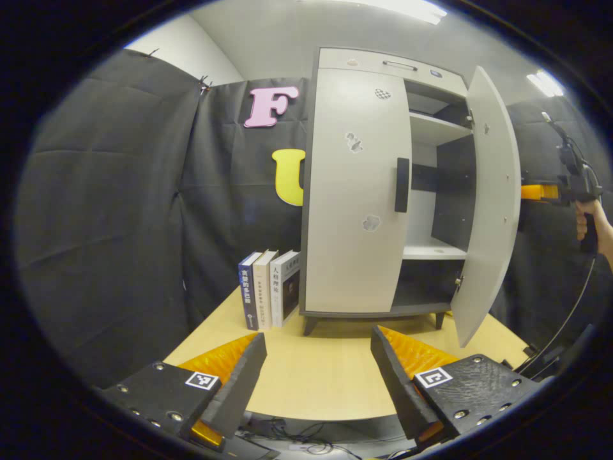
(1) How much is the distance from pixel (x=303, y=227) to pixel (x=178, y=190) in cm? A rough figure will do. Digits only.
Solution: 87
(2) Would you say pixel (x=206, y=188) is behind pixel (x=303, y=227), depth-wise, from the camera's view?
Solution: Yes.
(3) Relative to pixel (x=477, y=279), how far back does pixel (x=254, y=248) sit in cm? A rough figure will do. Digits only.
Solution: 62
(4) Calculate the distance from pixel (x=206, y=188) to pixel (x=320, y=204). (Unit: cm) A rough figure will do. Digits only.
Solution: 77
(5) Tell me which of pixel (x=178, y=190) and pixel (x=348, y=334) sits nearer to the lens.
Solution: pixel (x=348, y=334)
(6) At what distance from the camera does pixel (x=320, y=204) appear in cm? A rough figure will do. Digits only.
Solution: 51
